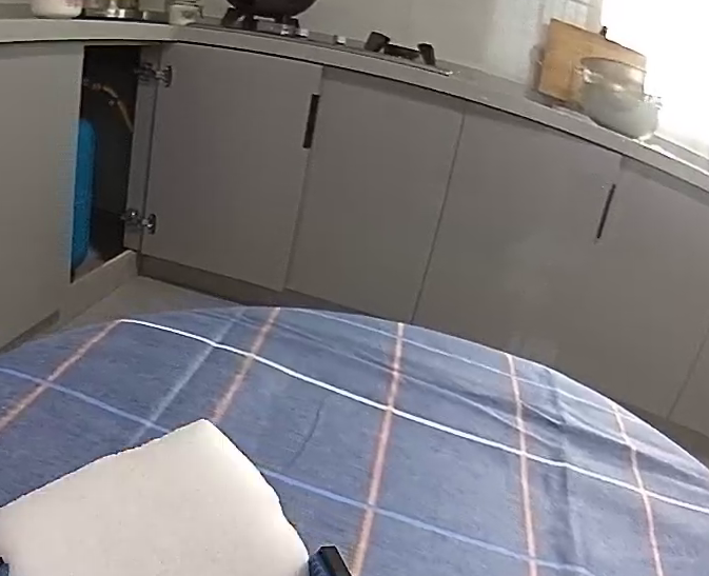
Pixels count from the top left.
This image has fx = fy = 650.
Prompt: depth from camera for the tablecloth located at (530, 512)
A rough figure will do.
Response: 0.34m

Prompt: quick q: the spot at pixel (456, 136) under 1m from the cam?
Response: no

